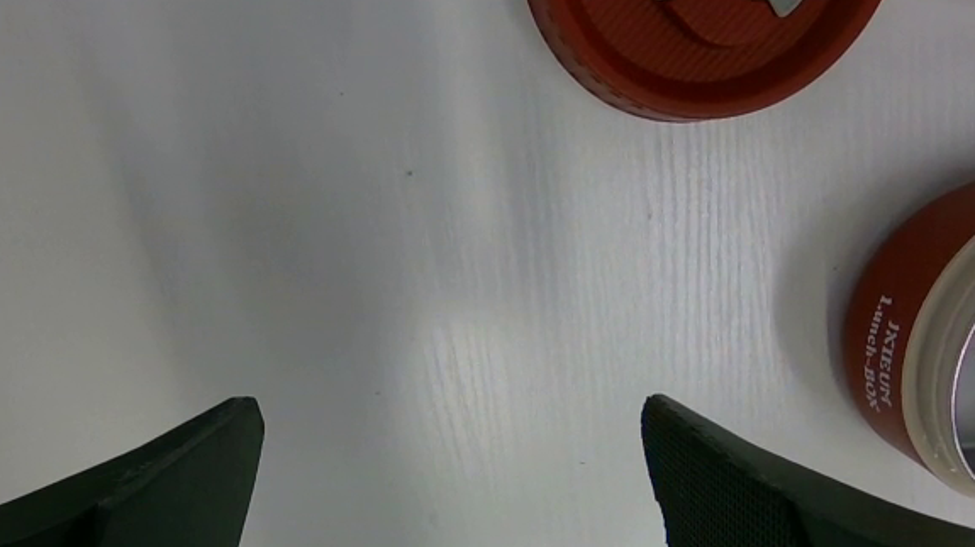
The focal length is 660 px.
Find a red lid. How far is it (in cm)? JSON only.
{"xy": [687, 21], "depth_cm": 20.1}
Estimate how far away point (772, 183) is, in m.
0.23
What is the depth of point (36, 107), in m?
0.21
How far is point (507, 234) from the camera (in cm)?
23.2
